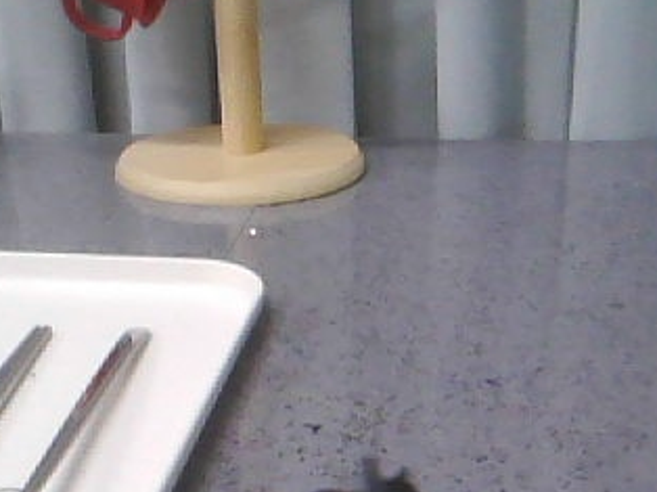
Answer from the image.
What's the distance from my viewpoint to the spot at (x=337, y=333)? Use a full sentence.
From the viewpoint of this photo, the spot at (x=337, y=333) is 40 cm away.
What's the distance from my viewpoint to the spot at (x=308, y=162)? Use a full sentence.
From the viewpoint of this photo, the spot at (x=308, y=162) is 60 cm away.
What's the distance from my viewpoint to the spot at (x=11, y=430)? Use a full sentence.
From the viewpoint of this photo, the spot at (x=11, y=430) is 34 cm away.
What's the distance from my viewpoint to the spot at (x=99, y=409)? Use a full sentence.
From the viewpoint of this photo, the spot at (x=99, y=409) is 35 cm away.
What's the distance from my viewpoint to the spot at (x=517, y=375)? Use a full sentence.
From the viewpoint of this photo, the spot at (x=517, y=375) is 37 cm away.
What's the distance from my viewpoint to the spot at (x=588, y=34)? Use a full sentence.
From the viewpoint of this photo, the spot at (x=588, y=34) is 67 cm away.
